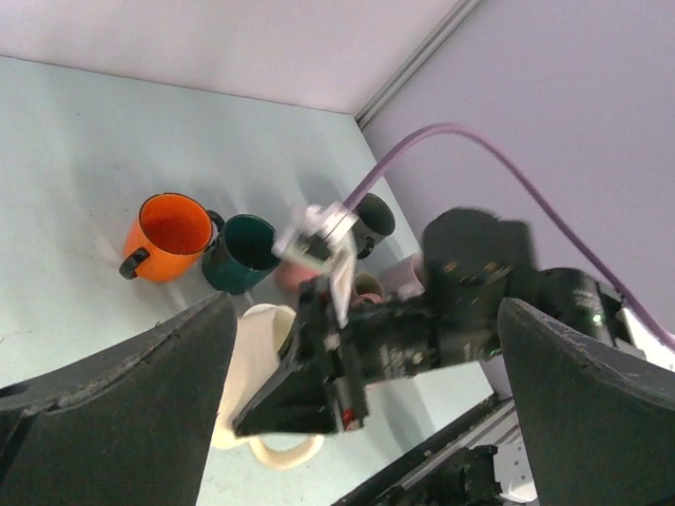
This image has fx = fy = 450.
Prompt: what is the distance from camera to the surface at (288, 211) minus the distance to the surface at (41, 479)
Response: It's 738 mm deeper.

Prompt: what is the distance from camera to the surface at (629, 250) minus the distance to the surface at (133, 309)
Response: It's 163 mm deeper.

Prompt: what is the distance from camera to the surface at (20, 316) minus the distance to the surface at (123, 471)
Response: It's 412 mm deeper.

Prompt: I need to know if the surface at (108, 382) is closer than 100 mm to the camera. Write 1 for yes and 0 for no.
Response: 1

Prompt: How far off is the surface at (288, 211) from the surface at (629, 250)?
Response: Looks like 588 mm.

